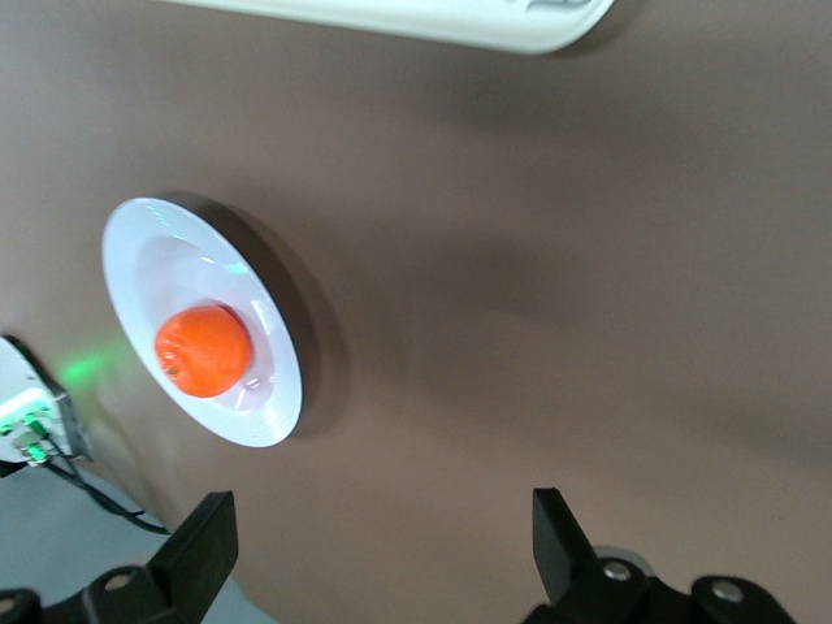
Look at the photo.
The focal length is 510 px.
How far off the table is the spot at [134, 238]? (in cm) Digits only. 3.3
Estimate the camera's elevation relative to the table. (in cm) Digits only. 23.6
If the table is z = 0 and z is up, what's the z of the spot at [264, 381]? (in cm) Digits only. 1.8
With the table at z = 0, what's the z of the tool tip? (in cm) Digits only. 14.5
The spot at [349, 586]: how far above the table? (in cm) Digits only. 0.0
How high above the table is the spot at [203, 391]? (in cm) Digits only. 5.4
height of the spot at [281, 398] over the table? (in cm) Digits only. 2.9
